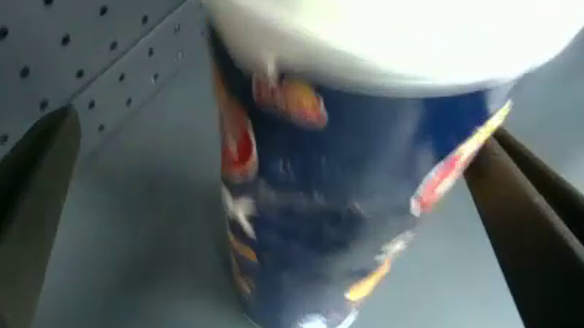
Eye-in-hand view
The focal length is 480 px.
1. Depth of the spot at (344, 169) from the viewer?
0.097 m
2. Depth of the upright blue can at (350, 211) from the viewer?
0.111 m
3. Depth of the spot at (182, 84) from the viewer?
0.325 m
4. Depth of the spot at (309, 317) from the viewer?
0.195 m
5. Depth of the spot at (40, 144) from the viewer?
0.101 m
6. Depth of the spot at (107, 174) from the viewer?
0.284 m
